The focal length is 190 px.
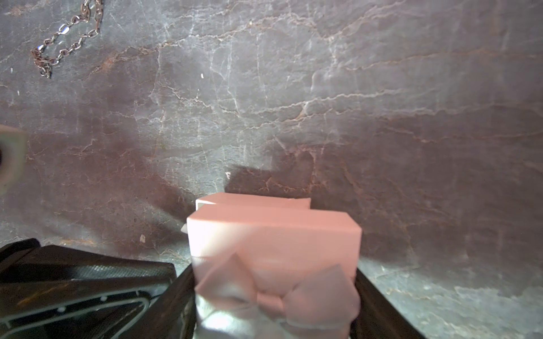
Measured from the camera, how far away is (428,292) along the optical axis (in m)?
0.12

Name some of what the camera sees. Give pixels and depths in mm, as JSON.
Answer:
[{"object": "white lid", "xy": [273, 234], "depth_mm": 78}]

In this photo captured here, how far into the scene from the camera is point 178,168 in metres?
0.17

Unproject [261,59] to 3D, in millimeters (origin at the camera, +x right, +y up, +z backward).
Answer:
(-5, 75, -145)

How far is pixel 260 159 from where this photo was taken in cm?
14.5

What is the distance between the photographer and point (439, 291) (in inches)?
4.55

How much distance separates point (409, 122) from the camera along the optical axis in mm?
119

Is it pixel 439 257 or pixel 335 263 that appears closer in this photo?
pixel 335 263

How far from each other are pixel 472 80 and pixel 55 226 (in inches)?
14.98

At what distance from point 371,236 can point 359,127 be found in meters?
0.07

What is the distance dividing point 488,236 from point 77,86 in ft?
1.17

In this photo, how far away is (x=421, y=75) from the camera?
0.12 m

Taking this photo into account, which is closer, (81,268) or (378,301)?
(378,301)

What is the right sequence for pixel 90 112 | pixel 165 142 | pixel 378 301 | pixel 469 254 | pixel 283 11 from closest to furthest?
1. pixel 378 301
2. pixel 469 254
3. pixel 283 11
4. pixel 165 142
5. pixel 90 112

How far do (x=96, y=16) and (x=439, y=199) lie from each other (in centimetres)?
32.7

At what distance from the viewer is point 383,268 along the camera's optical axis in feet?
0.41

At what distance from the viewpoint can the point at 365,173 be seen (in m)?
0.13

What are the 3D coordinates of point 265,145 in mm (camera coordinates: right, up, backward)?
(-2, 14, -144)
